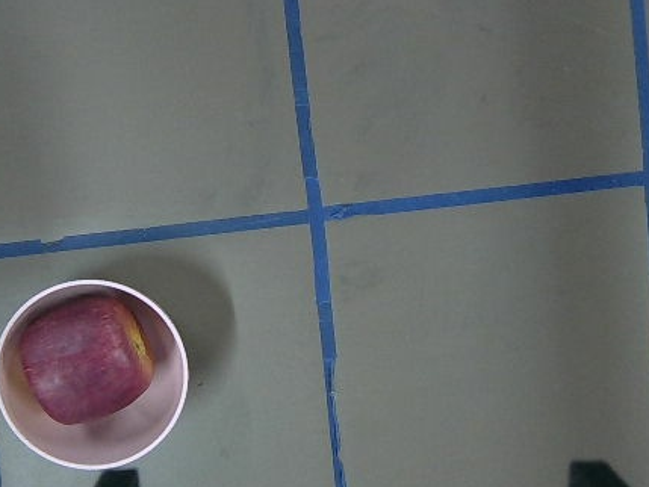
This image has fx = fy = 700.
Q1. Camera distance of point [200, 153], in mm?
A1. 472 mm

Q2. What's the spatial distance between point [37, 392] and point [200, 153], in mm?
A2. 184 mm

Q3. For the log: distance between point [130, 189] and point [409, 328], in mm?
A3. 214 mm

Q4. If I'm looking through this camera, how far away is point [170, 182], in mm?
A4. 473 mm

